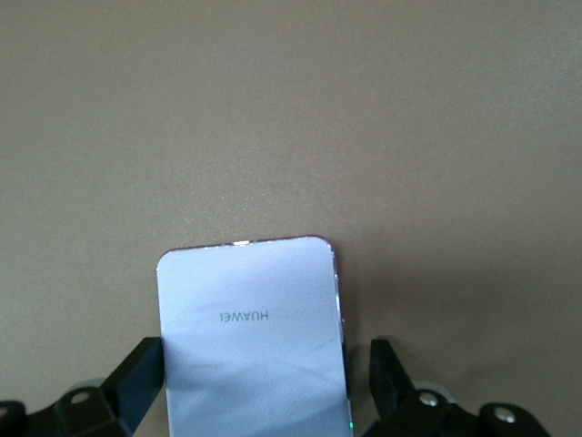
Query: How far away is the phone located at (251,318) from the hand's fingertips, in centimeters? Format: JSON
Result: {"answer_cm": 3.1}
